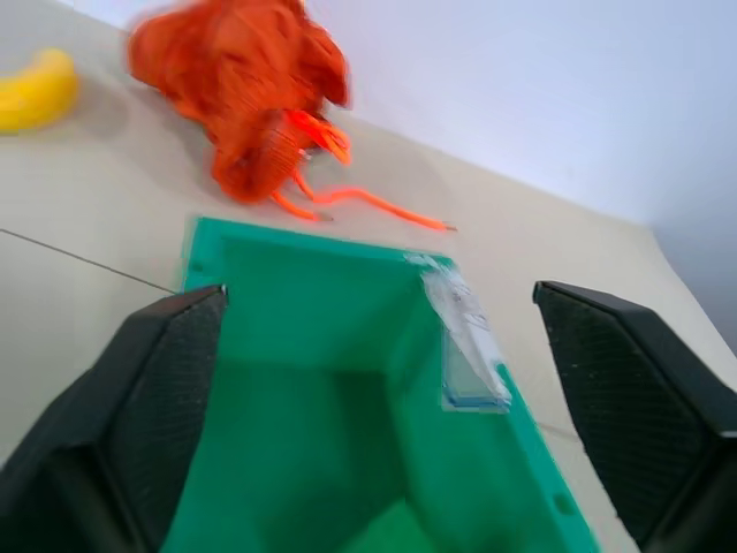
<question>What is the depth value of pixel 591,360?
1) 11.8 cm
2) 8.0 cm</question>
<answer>2) 8.0 cm</answer>
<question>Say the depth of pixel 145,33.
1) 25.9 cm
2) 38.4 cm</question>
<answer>2) 38.4 cm</answer>
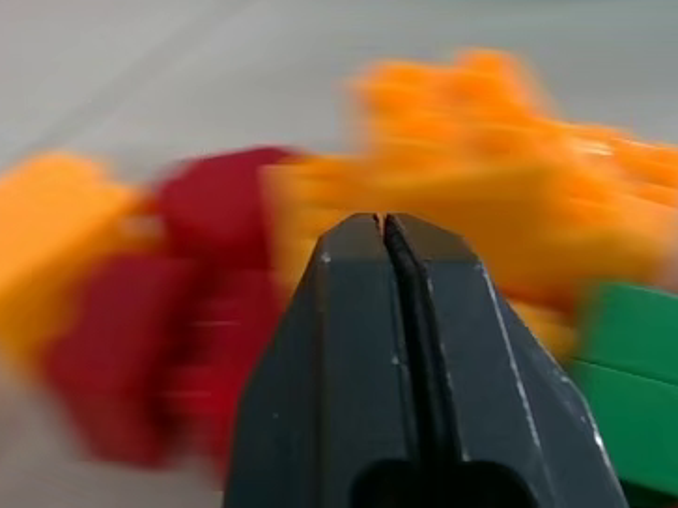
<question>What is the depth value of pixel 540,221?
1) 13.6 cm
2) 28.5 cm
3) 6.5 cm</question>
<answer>1) 13.6 cm</answer>
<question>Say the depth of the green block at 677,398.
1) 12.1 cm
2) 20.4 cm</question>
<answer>1) 12.1 cm</answer>
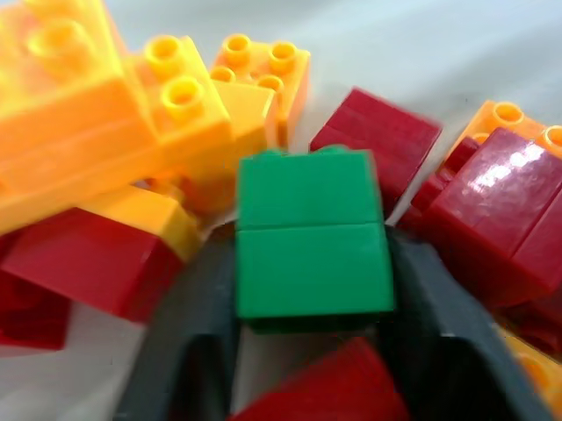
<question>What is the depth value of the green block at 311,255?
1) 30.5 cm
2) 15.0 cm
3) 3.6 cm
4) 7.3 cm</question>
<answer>4) 7.3 cm</answer>
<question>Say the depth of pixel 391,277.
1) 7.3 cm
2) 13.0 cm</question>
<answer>1) 7.3 cm</answer>
